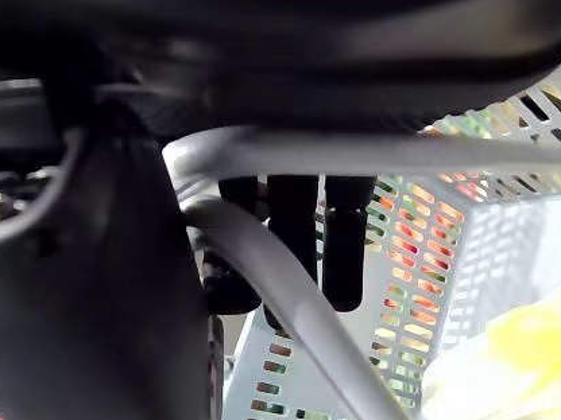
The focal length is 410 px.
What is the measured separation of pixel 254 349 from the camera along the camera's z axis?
0.924ft

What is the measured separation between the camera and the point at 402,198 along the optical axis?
1.140ft

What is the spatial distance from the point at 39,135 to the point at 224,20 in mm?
25

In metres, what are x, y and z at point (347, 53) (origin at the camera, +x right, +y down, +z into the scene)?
(0.009, -0.020, 0.051)

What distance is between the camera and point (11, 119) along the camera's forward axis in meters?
0.05

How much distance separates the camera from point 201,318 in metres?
0.08

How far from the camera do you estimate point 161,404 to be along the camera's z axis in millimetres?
67

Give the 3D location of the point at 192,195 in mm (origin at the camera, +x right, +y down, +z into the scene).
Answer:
(-18, -3, 85)

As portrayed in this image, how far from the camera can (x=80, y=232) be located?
0.05 m

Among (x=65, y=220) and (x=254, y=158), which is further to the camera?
(x=254, y=158)

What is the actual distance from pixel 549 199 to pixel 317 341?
0.32 metres

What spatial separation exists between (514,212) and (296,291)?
1.053 feet

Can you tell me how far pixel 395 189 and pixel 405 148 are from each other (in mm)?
277

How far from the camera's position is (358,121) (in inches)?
2.71

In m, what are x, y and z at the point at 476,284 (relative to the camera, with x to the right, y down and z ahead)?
(0.169, 0.065, 0.343)

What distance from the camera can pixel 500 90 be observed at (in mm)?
63

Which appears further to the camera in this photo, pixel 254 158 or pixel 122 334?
pixel 254 158

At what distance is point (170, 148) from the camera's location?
3.13 inches

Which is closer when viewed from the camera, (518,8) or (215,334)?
(518,8)

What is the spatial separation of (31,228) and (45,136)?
0.037ft
